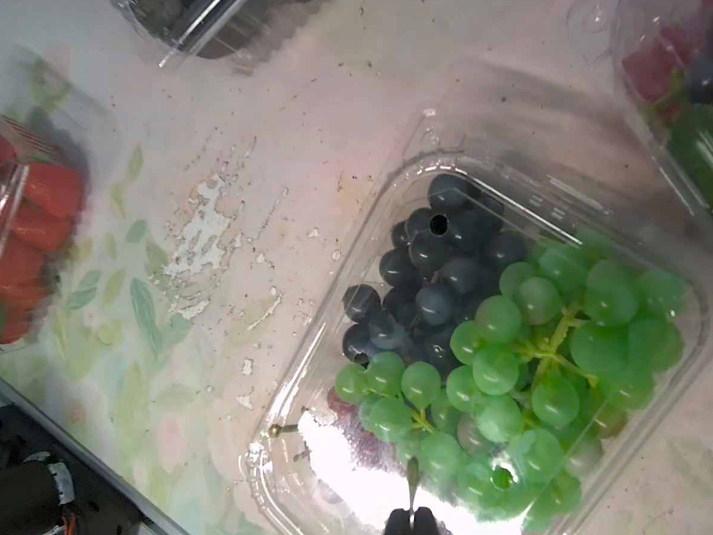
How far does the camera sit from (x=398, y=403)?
188 millimetres

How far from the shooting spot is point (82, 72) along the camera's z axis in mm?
414

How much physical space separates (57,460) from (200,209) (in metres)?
0.259

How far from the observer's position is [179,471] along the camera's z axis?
344 mm

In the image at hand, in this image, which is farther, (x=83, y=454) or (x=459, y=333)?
(x=83, y=454)

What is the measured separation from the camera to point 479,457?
0.159 meters

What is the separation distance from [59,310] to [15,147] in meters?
0.140

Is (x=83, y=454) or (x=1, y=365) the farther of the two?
(x=1, y=365)

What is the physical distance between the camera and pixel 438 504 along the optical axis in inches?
6.92

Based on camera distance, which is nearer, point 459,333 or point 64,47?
point 459,333

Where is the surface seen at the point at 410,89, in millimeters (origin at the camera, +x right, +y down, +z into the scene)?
(37, -106, 266)

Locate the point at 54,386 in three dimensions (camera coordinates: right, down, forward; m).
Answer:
(-0.284, 0.108, 0.417)

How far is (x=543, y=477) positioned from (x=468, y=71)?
0.214 meters

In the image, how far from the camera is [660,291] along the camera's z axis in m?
0.138

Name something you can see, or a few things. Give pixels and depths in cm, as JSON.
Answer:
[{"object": "mixed box", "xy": [507, 357], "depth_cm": 15.7}]

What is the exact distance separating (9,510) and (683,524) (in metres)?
0.477

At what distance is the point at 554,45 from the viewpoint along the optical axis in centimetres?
22.7

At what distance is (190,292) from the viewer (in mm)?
344
